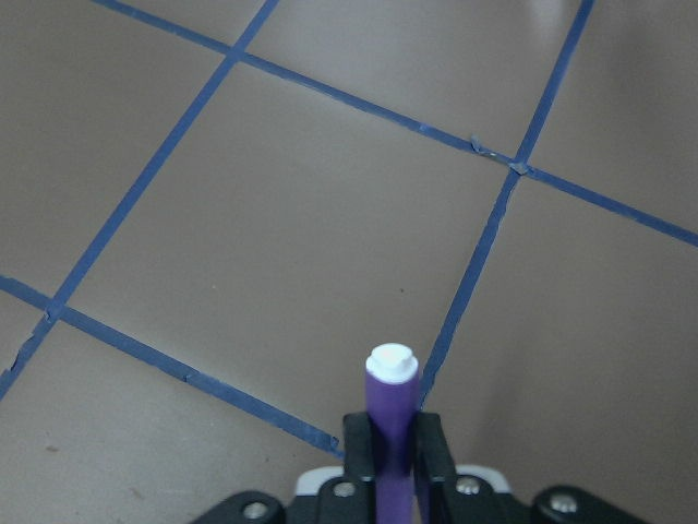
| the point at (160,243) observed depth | 356 mm |
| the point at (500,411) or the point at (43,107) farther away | The point at (43,107) |
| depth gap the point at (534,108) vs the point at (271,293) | 59 mm |
